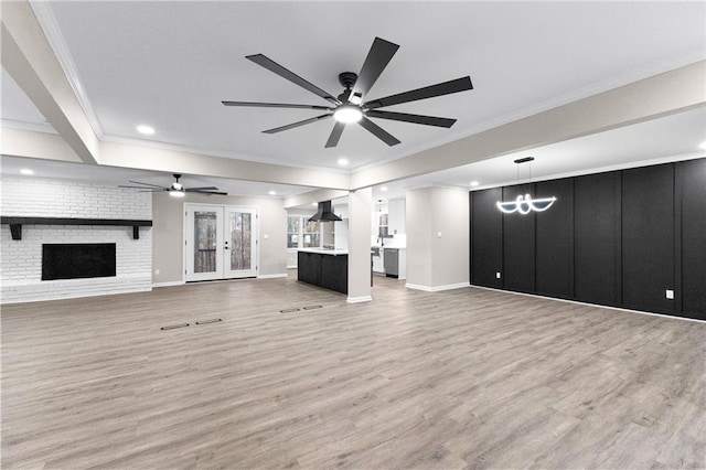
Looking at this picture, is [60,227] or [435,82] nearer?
[435,82]

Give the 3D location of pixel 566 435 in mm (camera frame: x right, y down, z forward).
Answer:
(1453, 1363, 2082)

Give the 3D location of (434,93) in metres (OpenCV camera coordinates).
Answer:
(0.52, -0.91, 1.96)

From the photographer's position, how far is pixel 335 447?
1.96 metres

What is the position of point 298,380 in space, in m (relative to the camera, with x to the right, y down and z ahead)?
(-0.51, 1.36, 2.86)

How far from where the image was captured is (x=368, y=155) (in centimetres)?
482

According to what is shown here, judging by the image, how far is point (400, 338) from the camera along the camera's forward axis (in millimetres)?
3982

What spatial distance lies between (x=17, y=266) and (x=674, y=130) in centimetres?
1121

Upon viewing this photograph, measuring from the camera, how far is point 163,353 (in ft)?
11.4

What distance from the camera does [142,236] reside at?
757 cm

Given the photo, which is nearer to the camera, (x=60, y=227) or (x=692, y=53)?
(x=692, y=53)

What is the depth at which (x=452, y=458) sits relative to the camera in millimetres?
1864

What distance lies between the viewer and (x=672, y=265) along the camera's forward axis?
16.4 ft

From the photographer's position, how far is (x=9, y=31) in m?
1.48

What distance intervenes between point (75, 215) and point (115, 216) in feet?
2.29

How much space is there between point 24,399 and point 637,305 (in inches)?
323

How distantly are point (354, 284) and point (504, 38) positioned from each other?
4707mm

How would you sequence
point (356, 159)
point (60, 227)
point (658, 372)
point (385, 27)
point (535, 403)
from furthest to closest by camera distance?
point (60, 227), point (356, 159), point (658, 372), point (535, 403), point (385, 27)

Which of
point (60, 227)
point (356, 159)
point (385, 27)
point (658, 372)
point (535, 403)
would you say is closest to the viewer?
point (385, 27)

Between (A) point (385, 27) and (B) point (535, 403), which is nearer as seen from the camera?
(A) point (385, 27)

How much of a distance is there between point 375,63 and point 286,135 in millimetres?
2384

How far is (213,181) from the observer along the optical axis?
6922mm

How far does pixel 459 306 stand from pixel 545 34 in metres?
4.64
